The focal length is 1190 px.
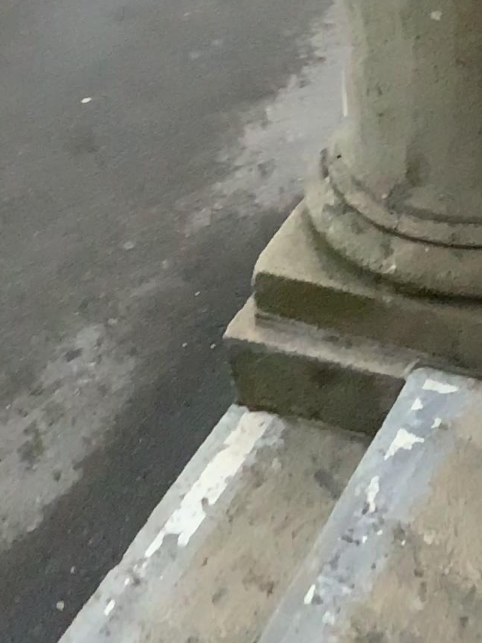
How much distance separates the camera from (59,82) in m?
3.20

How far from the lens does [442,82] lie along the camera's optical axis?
1.57 metres

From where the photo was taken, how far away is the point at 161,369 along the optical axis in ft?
7.30

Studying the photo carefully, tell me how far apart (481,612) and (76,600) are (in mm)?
640

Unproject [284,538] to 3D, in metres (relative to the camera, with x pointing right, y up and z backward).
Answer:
(0.07, -0.32, -1.81)

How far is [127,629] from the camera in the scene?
1.73 metres

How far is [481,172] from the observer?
1654 millimetres

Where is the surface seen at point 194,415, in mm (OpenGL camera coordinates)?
(-79, -161, -2098)

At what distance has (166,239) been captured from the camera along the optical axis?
256 centimetres

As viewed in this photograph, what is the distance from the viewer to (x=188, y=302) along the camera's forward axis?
238 centimetres

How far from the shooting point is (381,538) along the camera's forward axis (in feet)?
5.18

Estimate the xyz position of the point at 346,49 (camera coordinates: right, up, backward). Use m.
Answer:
(0.15, 0.38, -1.65)

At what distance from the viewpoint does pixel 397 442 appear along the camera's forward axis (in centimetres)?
170
